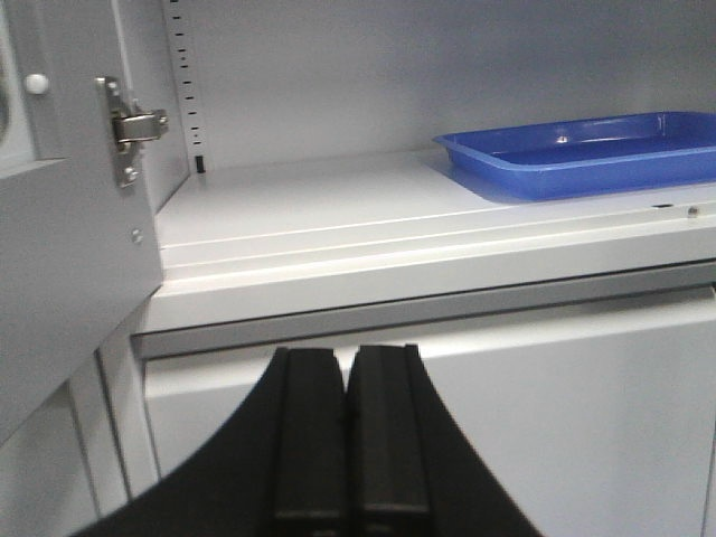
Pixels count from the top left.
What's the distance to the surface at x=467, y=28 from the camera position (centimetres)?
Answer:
Maybe 75 cm.
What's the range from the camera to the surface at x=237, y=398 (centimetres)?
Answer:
The surface at x=237, y=398 sits about 37 cm away.
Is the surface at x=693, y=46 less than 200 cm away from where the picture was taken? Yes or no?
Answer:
yes
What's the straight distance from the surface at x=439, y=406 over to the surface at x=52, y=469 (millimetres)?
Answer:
They're about 355 mm apart.
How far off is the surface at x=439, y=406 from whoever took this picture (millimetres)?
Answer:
Close to 91 mm.
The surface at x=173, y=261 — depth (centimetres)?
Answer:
Around 39 cm.
